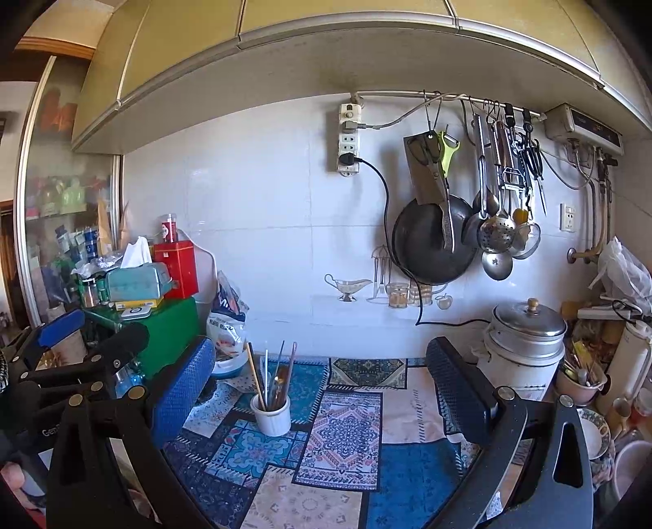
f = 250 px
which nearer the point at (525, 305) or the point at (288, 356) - the point at (525, 305)
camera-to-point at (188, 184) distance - 74.8 centimetres
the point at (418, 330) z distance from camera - 68.2 centimetres
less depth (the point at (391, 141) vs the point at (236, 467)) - the point at (236, 467)
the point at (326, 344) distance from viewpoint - 75.8 centimetres
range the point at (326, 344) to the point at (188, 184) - 70.6 centimetres
